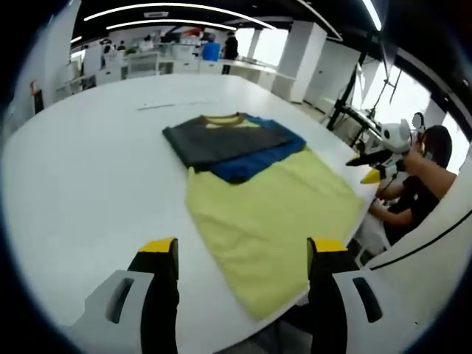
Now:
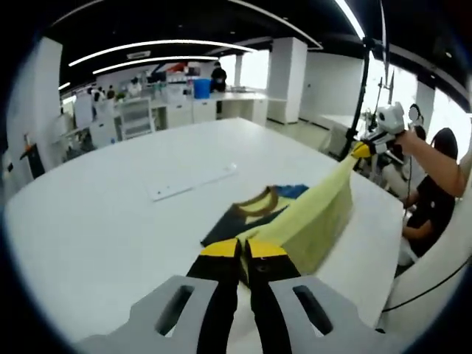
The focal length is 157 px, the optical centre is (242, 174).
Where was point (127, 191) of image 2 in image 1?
[118, 113]
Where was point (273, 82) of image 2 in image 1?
[286, 60]
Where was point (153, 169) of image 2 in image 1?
[146, 99]
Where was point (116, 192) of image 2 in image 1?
[107, 114]
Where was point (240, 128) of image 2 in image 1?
[239, 84]
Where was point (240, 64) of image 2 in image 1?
[257, 38]
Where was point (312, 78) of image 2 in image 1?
[325, 66]
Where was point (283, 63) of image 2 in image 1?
[299, 44]
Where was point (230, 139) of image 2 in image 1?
[227, 88]
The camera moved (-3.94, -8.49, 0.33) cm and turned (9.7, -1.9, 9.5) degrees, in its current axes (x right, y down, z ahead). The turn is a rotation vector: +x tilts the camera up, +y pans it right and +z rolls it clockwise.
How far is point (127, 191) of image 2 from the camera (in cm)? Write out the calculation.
In image 1: (118, 113)
Lens distortion: too large to triangulate
Depth ≈ 28.0 cm
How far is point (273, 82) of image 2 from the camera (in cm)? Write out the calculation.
In image 1: (286, 60)
Lens distortion: too large to triangulate
Depth ≈ 361.1 cm
